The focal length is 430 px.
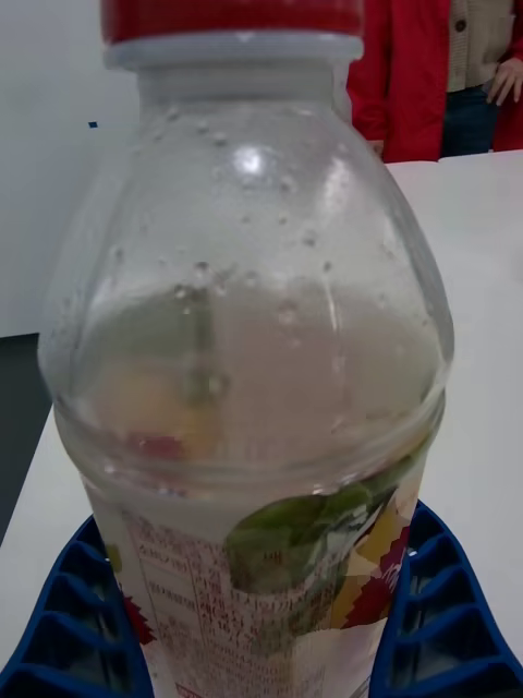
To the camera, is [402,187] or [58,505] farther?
[402,187]

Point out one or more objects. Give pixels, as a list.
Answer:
- plastic bottle (257,361)

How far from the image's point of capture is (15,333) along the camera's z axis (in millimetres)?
1772

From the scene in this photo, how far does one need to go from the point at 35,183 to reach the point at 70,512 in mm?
1532

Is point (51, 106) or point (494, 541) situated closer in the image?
point (494, 541)

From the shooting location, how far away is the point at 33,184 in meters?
1.43

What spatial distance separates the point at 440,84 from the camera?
1008 mm

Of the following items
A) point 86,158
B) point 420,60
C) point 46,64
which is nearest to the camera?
point 420,60

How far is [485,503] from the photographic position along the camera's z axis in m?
0.20

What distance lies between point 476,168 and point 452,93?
0.40 meters

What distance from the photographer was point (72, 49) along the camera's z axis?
4.023 feet

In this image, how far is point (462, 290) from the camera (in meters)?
0.40

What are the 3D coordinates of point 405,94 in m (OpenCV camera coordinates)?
(0.363, -0.630, 1.034)

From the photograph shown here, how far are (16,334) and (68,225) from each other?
1.825 ft

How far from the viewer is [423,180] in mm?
724

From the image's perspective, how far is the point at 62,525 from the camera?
20.0 centimetres

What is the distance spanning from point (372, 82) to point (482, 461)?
1.09 meters

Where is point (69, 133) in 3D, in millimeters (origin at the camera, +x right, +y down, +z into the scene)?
(-600, -699, 1354)
